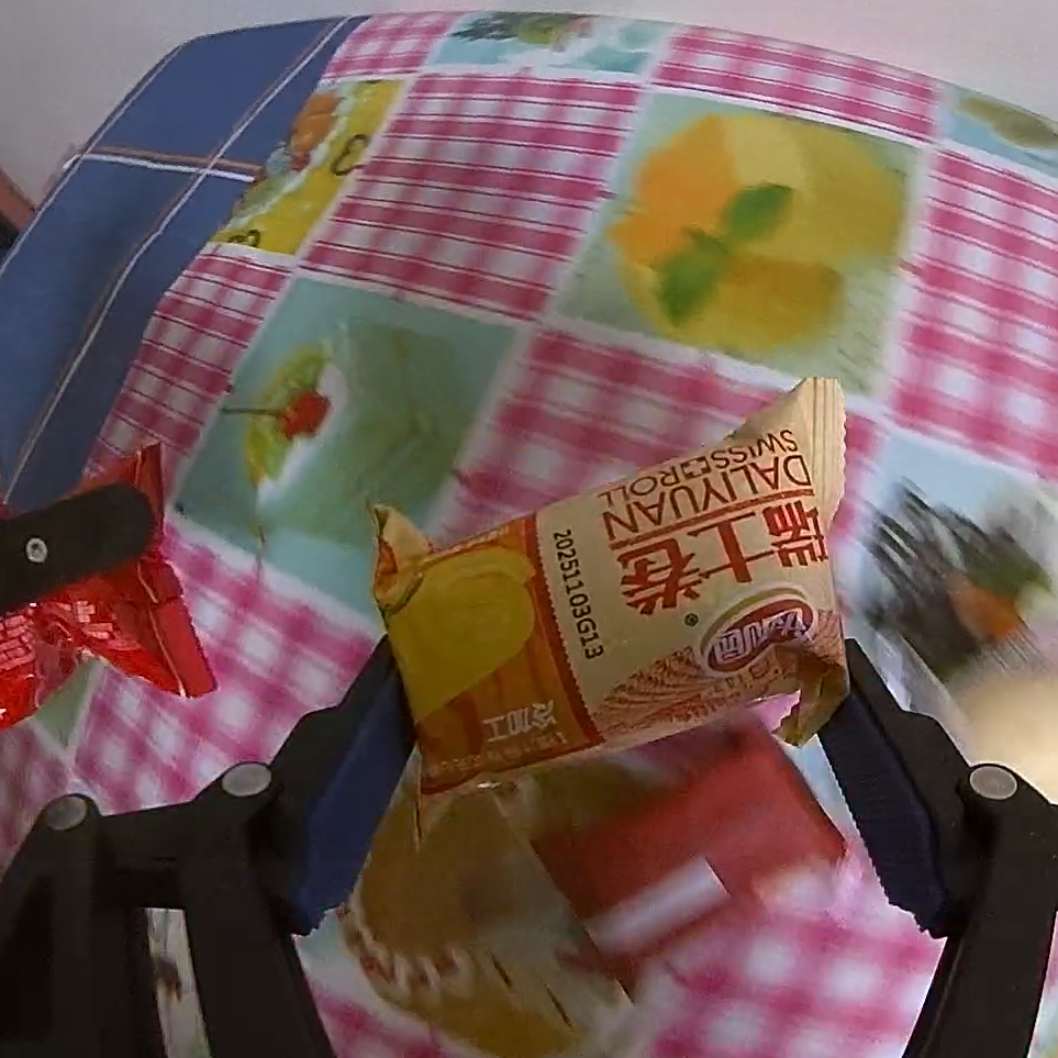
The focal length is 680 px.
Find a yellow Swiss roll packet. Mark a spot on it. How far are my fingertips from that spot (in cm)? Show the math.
Where the fingertips would meet: pixel (616, 649), depth ≈ 12.9 cm
Yellow Swiss roll packet: pixel (612, 602), depth ≈ 10.1 cm
Ahead = object depth - fingertip depth = 10.1 - 12.9 = -2.8 cm
Right of the fingertips ≈ -0.1 cm
Down from the fingertips ≈ -1.5 cm
Distance = sqrt(ahead^2 + right^2 + down^2) = sqrt((-2.8)^2 + (-0.1)^2 + (-1.5)^2) = 3.2 cm
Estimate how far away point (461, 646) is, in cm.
10.2
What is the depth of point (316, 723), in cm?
8.6
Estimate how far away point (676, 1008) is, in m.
0.153
